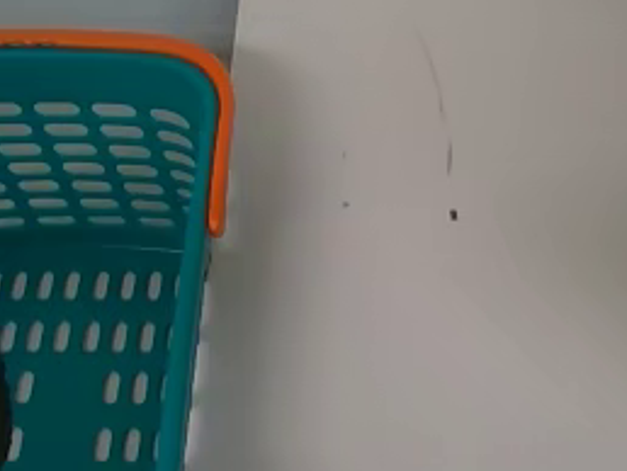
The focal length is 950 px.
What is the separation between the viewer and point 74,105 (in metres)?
0.560

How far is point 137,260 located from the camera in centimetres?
66.1

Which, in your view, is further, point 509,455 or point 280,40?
point 280,40

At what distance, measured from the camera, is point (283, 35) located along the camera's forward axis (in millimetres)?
568

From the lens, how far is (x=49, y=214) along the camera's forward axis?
0.650 meters

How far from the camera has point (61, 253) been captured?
0.669m

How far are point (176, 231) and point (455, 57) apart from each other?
22.3 centimetres

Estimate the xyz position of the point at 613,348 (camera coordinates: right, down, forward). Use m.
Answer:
(0.149, 0.056, 0.458)

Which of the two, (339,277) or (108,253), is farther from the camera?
(108,253)

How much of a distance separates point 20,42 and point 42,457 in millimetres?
249

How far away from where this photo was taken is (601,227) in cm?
49.0

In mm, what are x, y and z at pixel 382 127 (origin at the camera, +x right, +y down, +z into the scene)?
(40, -61, 531)

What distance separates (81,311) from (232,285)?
19.2cm

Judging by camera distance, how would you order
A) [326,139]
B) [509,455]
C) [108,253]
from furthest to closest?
[108,253] > [326,139] > [509,455]

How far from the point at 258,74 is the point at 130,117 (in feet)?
0.256

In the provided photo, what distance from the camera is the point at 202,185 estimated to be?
44.3 centimetres

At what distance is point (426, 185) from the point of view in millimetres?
511

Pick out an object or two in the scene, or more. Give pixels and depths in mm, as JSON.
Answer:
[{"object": "teal basket", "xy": [110, 394], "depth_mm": 616}]
